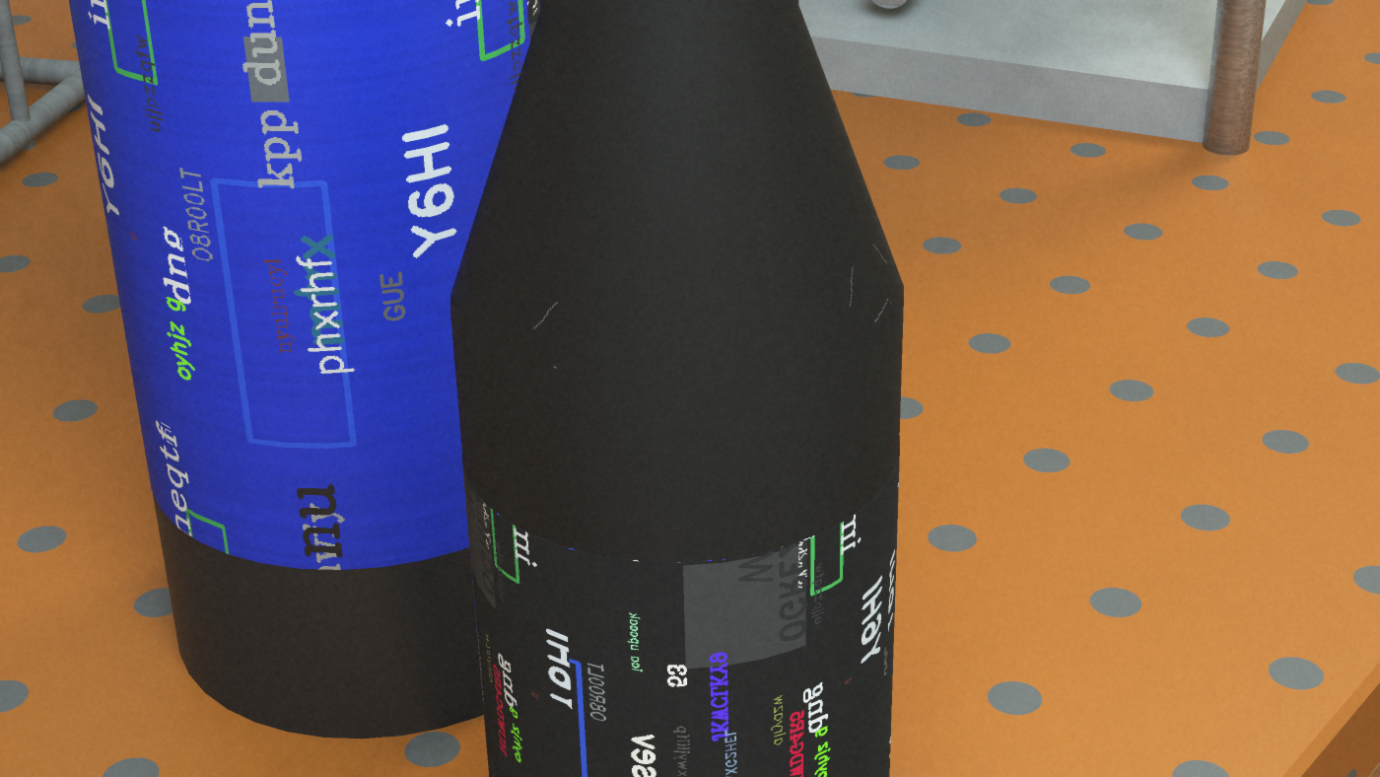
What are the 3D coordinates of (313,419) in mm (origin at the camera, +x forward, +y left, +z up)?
(392, 67, -6)

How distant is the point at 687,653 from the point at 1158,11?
0.49 m

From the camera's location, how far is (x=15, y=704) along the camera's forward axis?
0.44 meters

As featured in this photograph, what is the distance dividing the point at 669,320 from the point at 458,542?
6.29 inches

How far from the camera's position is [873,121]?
0.69 m

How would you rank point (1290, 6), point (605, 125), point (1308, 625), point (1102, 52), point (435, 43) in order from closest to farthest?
point (605, 125) → point (435, 43) → point (1308, 625) → point (1102, 52) → point (1290, 6)

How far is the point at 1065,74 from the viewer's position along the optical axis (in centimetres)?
67.7

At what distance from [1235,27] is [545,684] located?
0.42 m

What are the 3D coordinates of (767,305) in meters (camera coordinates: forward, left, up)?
(0.264, -0.009, 0.010)

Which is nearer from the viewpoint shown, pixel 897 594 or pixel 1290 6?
pixel 897 594

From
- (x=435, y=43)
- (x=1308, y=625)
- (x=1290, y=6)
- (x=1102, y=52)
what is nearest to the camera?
(x=435, y=43)

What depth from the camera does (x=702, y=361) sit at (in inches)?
10.36

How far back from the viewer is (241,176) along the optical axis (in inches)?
14.53

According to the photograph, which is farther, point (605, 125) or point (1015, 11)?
point (1015, 11)

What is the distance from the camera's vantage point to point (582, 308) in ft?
0.87

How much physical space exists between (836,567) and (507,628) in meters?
0.05

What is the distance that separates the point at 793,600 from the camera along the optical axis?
28.3 cm

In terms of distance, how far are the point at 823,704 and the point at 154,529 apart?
0.798 ft

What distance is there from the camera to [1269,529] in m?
0.48

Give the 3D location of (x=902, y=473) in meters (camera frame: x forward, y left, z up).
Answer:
(0.508, -0.049, -0.020)

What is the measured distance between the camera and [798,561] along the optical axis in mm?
280

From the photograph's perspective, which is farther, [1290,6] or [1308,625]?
[1290,6]

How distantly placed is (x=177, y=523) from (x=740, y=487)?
183 millimetres
